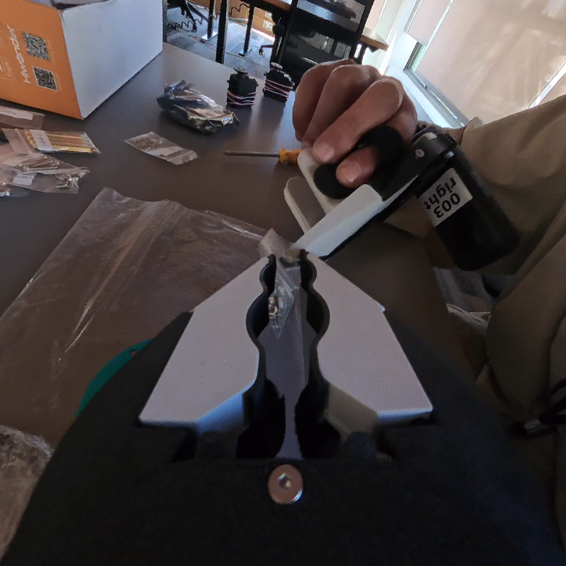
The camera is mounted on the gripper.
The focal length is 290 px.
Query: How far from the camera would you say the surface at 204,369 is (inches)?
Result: 3.0 in
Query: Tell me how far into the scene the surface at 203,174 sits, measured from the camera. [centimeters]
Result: 30.8 cm
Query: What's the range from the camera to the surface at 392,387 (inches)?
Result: 2.8 in
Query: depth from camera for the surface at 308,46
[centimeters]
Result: 185.8 cm
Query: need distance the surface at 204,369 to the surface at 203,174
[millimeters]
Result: 277 mm
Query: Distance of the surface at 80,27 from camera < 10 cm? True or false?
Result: false
